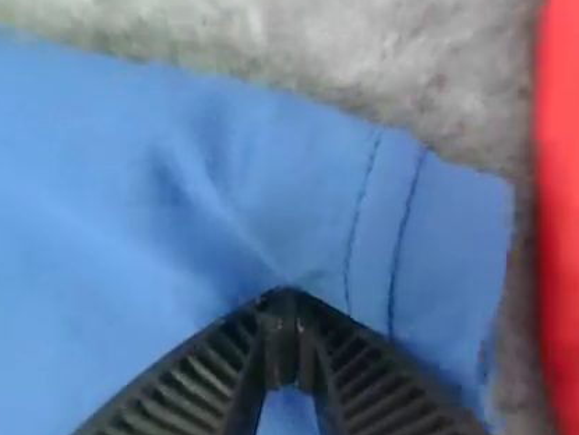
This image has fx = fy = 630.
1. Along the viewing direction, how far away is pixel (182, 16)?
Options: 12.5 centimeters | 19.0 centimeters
12.5 centimeters
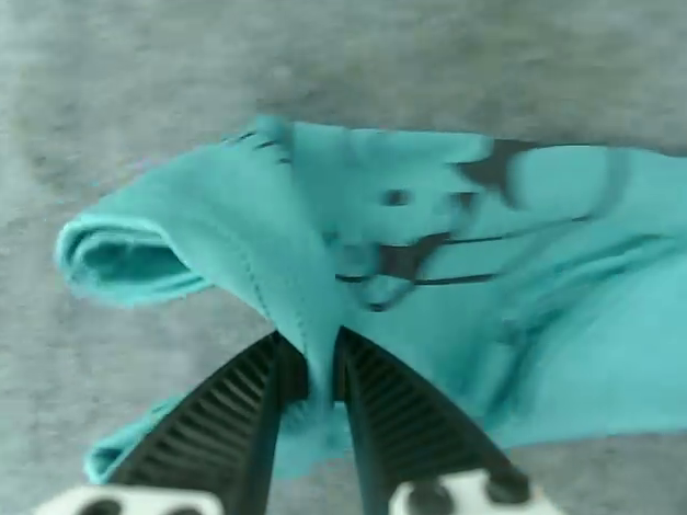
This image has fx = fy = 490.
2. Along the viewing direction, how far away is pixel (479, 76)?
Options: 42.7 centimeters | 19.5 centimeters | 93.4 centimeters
19.5 centimeters
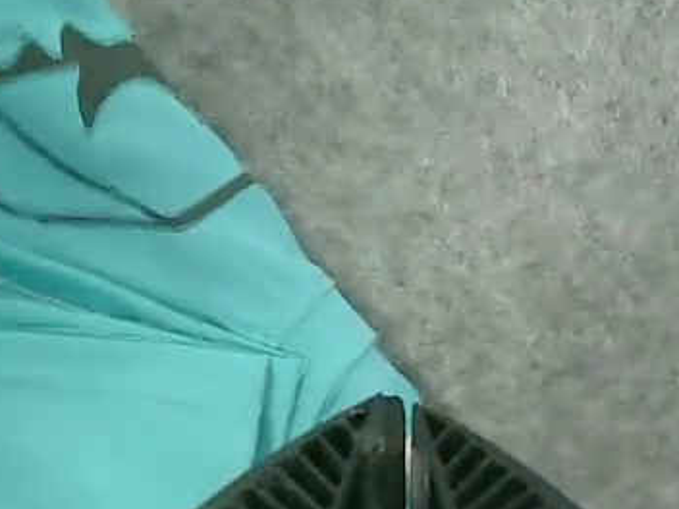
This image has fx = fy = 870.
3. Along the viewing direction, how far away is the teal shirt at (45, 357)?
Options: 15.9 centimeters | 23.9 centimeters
23.9 centimeters
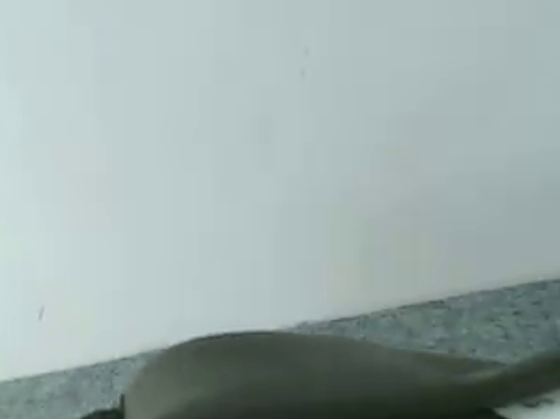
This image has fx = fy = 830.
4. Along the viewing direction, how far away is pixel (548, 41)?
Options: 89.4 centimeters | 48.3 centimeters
48.3 centimeters
